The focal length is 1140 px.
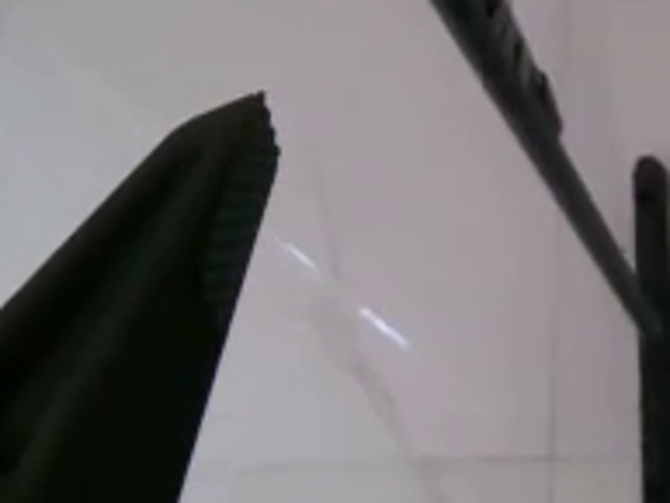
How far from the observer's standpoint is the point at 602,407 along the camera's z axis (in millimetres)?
1137

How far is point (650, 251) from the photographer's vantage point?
1.147 metres

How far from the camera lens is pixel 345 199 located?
134.9 centimetres

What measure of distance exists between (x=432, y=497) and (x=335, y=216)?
34.9cm

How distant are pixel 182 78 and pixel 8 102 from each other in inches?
9.65

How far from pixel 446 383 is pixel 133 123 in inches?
21.81

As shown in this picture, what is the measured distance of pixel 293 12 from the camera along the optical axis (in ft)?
4.856

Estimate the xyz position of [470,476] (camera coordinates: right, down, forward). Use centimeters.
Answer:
(14.1, 23.0, 117.2)

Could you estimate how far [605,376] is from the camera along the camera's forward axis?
114.7 centimetres

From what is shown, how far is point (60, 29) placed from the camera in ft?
5.298

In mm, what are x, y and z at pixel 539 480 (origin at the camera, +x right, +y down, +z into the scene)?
(207, 231, 1140)

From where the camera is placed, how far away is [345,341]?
128.4 centimetres

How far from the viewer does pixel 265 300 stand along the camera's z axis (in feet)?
4.385

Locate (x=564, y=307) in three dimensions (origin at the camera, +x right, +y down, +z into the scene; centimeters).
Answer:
(24.4, 6.1, 119.2)

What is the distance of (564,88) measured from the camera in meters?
1.278
